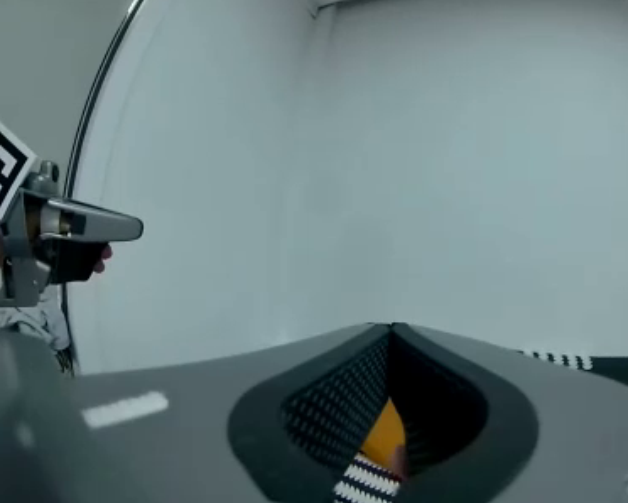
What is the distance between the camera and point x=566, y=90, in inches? around 25 in
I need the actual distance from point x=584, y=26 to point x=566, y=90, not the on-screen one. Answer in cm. around 47 cm
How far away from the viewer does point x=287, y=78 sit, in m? around 1.43 m
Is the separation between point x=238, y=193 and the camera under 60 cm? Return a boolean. false
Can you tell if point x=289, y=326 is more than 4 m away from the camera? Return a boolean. false
